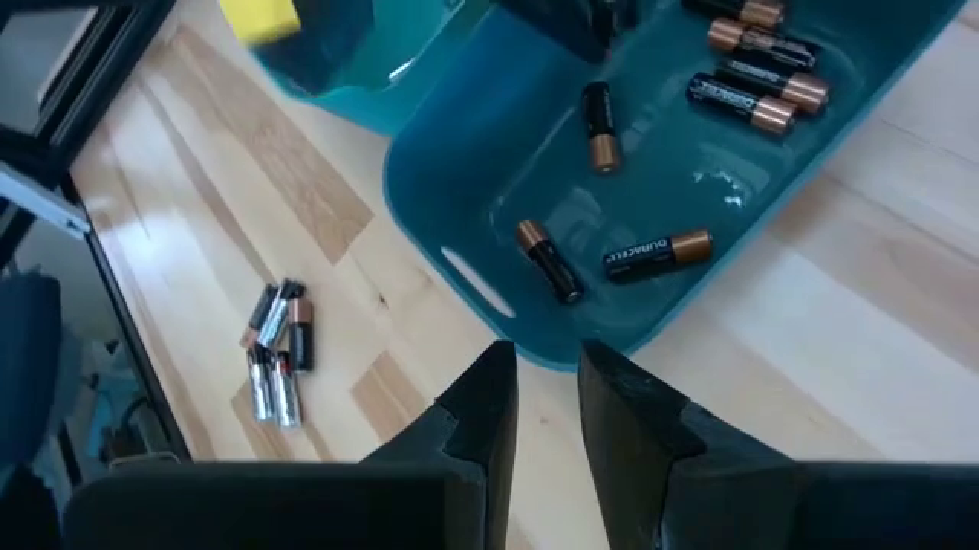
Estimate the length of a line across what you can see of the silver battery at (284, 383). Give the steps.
Actual span ≈ 4.9 cm
Opposite edges: (280, 352), (290, 426)
Apparent span = √((290 - 280)² + (426 - 352)²) = 75 px
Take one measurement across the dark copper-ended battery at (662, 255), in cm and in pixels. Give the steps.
Actual span ≈ 4.8 cm
Opposite edges: (605, 271), (711, 242)
Apparent span = √((711 - 605)² + (271 - 242)²) = 110 px
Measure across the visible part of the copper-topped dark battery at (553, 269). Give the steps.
Actual span ≈ 5.1 cm
Opposite edges: (521, 221), (574, 300)
Apparent span = √((574 - 521)² + (300 - 221)²) = 95 px
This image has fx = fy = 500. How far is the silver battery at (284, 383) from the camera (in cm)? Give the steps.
Distance from the camera = focal length × actual span / apparent span = 500 × 4.9 / 75 = 32.7 cm
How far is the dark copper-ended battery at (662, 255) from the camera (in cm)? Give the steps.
Distance from the camera = focal length × actual span / apparent span = 500 × 4.8 / 110 = 21.8 cm
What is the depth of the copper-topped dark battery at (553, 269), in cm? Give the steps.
Distance from the camera = focal length × actual span / apparent span = 500 × 5.1 / 95 = 26.8 cm
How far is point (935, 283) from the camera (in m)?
0.19
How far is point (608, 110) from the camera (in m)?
0.26
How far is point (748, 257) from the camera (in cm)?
22.5
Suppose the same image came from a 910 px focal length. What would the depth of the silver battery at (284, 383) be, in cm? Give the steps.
Distance from the camera = focal length × actual span / apparent span = 910 × 4.9 / 75 = 59.5 cm
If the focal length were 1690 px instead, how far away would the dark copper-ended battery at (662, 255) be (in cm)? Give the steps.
Distance from the camera = focal length × actual span / apparent span = 1690 × 4.8 / 110 = 73.7 cm
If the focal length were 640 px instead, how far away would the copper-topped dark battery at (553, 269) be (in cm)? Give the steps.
Distance from the camera = focal length × actual span / apparent span = 640 × 5.1 / 95 = 34.4 cm
